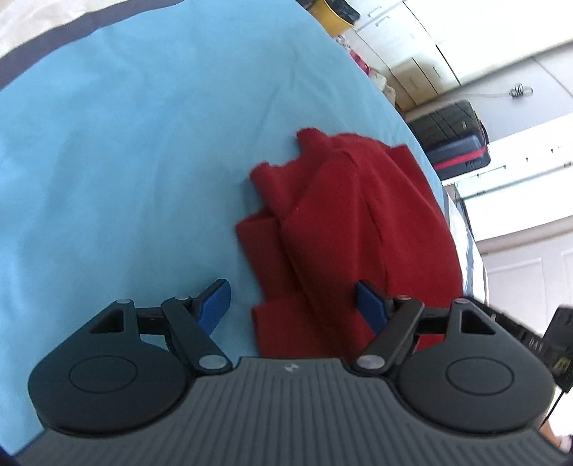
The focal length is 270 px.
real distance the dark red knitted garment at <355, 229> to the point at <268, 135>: 0.111 meters
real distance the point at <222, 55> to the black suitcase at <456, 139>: 1.107 meters
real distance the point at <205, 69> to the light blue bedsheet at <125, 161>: 0.107 meters
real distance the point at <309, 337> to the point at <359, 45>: 1.810 meters
